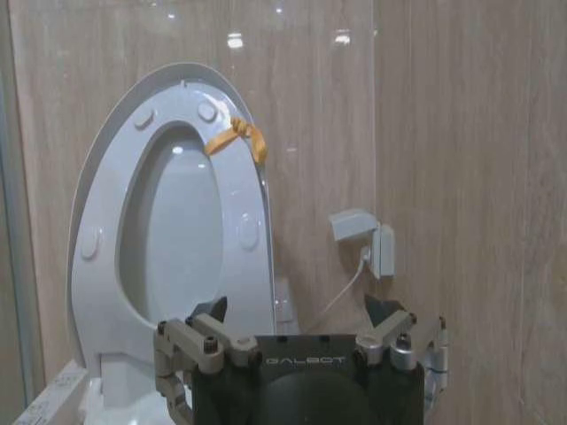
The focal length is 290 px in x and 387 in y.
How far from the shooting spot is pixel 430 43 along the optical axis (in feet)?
1.657

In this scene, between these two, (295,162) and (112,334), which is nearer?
(112,334)

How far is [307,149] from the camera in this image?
802 mm

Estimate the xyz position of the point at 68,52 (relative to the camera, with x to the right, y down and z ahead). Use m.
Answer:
(-0.632, -0.355, 0.824)

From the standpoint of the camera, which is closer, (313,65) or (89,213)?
(89,213)

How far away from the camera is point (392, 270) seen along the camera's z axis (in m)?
0.646

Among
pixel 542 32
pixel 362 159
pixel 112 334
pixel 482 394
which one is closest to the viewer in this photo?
pixel 542 32

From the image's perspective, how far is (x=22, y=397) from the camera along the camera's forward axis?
799mm

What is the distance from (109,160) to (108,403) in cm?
35.8

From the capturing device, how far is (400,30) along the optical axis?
2.114ft

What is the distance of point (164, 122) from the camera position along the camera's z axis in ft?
1.842

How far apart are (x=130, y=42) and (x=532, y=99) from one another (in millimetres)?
923

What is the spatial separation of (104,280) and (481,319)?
598mm

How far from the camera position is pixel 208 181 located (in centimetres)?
58.2

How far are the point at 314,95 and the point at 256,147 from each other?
0.377 metres

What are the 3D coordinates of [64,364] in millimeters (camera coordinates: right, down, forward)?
(-626, 314, 797)

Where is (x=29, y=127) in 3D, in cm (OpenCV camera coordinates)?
(-75.0, -19.4, 83.0)

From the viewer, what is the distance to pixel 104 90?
82.5 centimetres

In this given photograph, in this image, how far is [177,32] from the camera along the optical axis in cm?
81.6

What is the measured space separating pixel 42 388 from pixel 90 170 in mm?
575

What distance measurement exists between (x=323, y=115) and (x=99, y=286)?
60.8 cm

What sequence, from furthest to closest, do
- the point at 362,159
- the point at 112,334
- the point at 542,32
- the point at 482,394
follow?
the point at 362,159
the point at 112,334
the point at 482,394
the point at 542,32

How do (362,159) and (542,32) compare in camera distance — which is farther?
(362,159)
